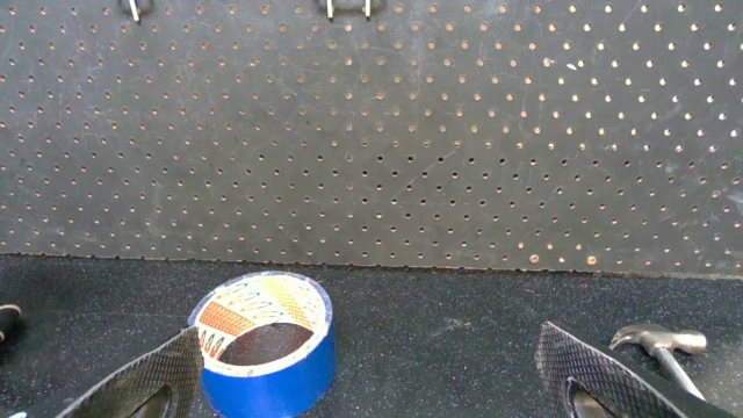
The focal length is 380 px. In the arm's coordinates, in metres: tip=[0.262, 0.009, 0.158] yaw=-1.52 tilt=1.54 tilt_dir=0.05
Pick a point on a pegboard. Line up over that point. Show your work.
Pegboard: at (372, 151)
Spot straight below the gripper: below the picture
Offset right in the picture ≈ -0.002 m
Offset up in the picture ≈ 0.228 m
Picture right, in the arm's axes = (cos(yaw), sin(yaw)) = (cos(-1.52), sin(-1.52)) = (0.051, -0.999)
Picture up, in the arm's axes = (-sin(yaw), cos(yaw)) = (0.999, 0.051)
Move = offset right * picture right + offset up * picture up = -0.002 * (0.051, -0.999) + 0.228 * (0.999, 0.051) = (0.228, 0.014) m
Target = tip + move = (0.262, 0.009) + (0.228, 0.014) = (0.490, 0.023) m
Distance to move = sqrt(0.228^2 + 0.014^2) = 0.228 m
Already lined up (within 0.02 m)? 0.228 >= 0.02, so no
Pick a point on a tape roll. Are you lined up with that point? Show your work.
Tape roll: at (266, 351)
Spot straight below the gripper: below the picture
Offset right in the picture ≈ -0.078 m
Offset up in the picture ≈ 0.117 m
Picture right, in the arm's axes = (cos(yaw), sin(yaw)) = (cos(-1.52), sin(-1.52)) = (0.051, -0.999)
Picture up, in the arm's axes = (-sin(yaw), cos(yaw)) = (0.999, 0.051)
Move = offset right * picture right + offset up * picture up = -0.078 * (0.051, -0.999) + 0.117 * (0.999, 0.051) = (0.113, 0.084) m
Target = tip + move = (0.262, 0.009) + (0.113, 0.084) = (0.375, 0.093) m
Distance to move = sqrt(0.113^2 + 0.084^2) = 0.141 m
Lined up (within 0.02 m)? 0.141 >= 0.02, so no
